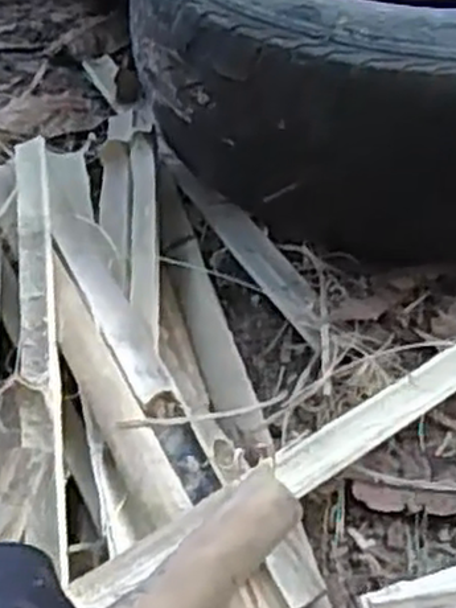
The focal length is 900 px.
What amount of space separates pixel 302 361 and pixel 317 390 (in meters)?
0.043

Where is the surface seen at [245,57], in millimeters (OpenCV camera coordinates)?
(12, -178, 640)

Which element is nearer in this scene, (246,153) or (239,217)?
(246,153)

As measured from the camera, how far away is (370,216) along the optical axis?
2.230ft

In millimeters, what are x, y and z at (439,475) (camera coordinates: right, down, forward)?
(138, 111, 589)

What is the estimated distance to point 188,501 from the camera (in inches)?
21.21

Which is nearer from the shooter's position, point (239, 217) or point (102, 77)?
point (239, 217)

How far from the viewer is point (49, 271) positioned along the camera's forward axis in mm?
668

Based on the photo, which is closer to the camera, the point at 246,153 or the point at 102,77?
the point at 246,153

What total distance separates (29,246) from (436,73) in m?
0.320

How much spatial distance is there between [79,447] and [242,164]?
0.840 ft

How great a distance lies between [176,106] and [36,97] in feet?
0.894

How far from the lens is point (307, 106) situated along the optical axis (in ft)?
2.096

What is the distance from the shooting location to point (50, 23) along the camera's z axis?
109.2 cm

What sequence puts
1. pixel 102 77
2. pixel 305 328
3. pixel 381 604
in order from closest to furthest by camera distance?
pixel 381 604 → pixel 305 328 → pixel 102 77

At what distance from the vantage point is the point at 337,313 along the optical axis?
2.203ft

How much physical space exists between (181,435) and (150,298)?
133 mm

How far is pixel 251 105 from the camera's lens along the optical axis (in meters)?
0.658

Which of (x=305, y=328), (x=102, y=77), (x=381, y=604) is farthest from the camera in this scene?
(x=102, y=77)

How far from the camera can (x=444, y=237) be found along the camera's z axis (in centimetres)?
68.0

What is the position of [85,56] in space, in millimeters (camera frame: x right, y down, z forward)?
(-158, -276, 1005)

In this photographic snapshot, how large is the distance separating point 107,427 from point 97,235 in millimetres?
170

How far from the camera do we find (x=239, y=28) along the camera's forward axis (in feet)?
2.110
